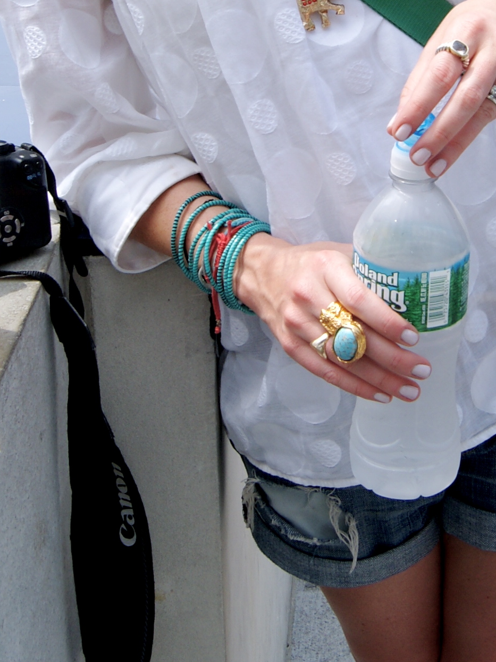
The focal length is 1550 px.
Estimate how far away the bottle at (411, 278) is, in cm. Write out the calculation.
Edges: (432, 111), (428, 495)
Physical size ≈ 24.0 cm
Size in pixels = √((432 - 428)² + (495 - 111)²) = 384 px
Distance from the camera = focal length · physical size / size in pixels = 1550 · 24.0 / 384 = 96.9 cm
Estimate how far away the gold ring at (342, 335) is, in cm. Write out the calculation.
Edges: (339, 302), (339, 363)
Physical size ≈ 3.6 cm
Size in pixels = 363 - 302 = 61 px
Distance from the camera = focal length · physical size / size in pixels = 1550 · 3.6 / 61 = 91.5 cm
